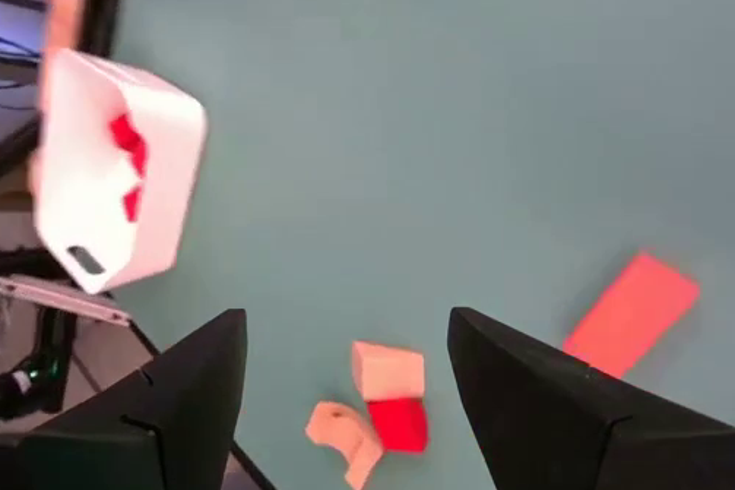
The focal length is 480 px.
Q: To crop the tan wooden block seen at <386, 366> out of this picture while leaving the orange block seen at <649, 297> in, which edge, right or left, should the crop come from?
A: left
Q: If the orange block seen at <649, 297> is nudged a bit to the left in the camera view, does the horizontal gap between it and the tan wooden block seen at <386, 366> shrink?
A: yes
